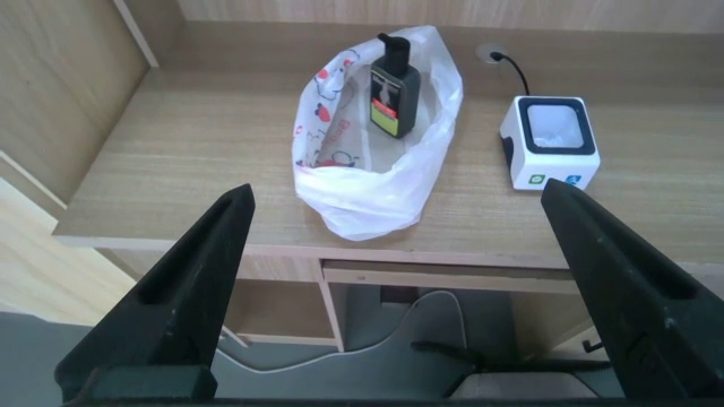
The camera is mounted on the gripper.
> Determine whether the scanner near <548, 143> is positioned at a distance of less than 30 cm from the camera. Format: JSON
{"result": false}
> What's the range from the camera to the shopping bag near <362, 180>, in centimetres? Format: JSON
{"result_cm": 39.0}
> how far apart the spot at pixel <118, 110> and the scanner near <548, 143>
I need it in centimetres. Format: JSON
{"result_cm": 62.2}
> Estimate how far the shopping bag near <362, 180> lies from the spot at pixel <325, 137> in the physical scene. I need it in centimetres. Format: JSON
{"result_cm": 17.2}
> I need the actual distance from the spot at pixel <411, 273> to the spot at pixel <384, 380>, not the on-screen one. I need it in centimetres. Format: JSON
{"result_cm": 62.0}
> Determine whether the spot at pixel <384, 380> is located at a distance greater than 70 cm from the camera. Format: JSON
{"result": true}
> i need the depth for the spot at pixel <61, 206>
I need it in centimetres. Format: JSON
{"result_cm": 51.2}
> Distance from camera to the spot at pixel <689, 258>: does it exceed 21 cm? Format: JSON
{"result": true}
